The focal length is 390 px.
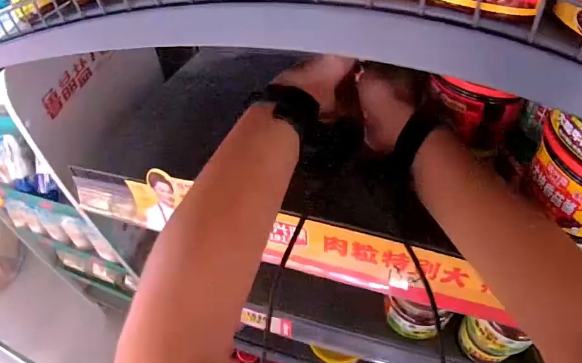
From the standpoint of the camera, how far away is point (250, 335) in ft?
2.798

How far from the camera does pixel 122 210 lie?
49.0 centimetres

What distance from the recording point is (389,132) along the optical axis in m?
0.336

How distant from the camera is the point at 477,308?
332 millimetres

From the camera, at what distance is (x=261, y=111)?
0.308 m

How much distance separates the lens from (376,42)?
0.202 meters

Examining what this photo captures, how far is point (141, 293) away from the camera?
8.04 inches

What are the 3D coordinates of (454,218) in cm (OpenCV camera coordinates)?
(13.5, 2.8, 30.1)

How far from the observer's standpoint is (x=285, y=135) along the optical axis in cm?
31.1

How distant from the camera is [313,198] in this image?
1.131ft
